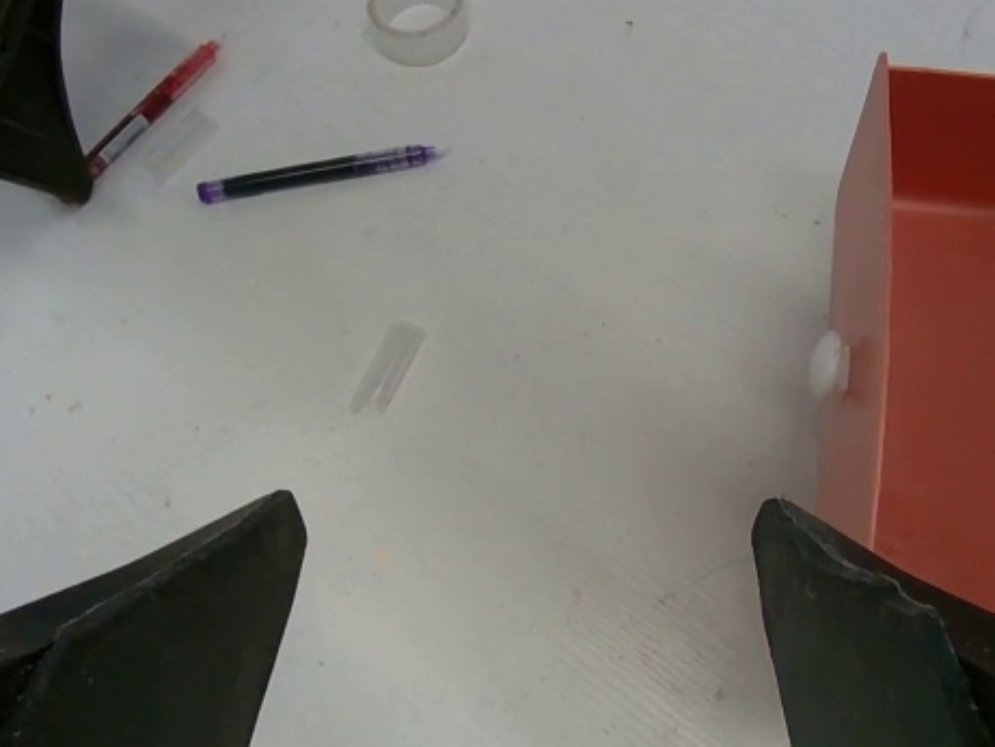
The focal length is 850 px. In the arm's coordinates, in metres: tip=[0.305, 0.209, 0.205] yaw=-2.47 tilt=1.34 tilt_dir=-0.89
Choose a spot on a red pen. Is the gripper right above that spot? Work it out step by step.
Red pen: pixel (156, 104)
Going straight down, the gripper lands at: (563, 685)
Offset right in the picture ~ -0.210 m
Offset up in the picture ~ 0.283 m
Picture right, in the arm's axes = (cos(yaw), sin(yaw)) = (cos(-2.47), sin(-2.47)) = (-0.783, -0.622)
Picture up, in the arm's axes = (-sin(yaw), cos(yaw)) = (0.622, -0.783)
Move = offset right * picture right + offset up * picture up = -0.210 * (-0.783, -0.622) + 0.283 * (0.622, -0.783) = (0.340, -0.091) m
Target = tip + move = (0.305, 0.209) + (0.340, -0.091) = (0.645, 0.118) m
Length of the move = sqrt(0.340**2 + (-0.091)**2) = 0.352 m
Lined up (within 0.02 m)? 0.352 >= 0.02, so no
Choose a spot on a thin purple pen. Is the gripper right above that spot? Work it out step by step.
Thin purple pen: pixel (400, 158)
Going straight down, the gripper lands at: (563, 685)
Offset right in the picture ~ -0.080 m
Offset up in the picture ~ 0.242 m
Picture right, in the arm's axes = (cos(yaw), sin(yaw)) = (cos(-2.47), sin(-2.47)) = (-0.783, -0.622)
Picture up, in the arm's axes = (-sin(yaw), cos(yaw)) = (0.622, -0.783)
Move = offset right * picture right + offset up * picture up = -0.080 * (-0.783, -0.622) + 0.242 * (0.622, -0.783) = (0.213, -0.140) m
Target = tip + move = (0.305, 0.209) + (0.213, -0.140) = (0.518, 0.069) m
Length of the move = sqrt(0.213**2 + (-0.140)**2) = 0.255 m
Lined up (within 0.02 m)? 0.255 >= 0.02, so no
